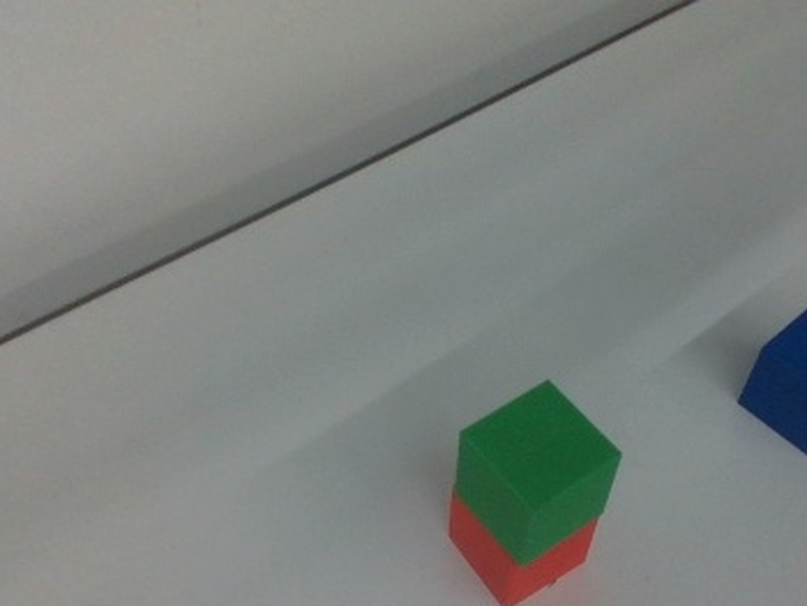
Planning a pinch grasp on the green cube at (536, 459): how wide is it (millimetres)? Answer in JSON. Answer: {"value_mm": 65}
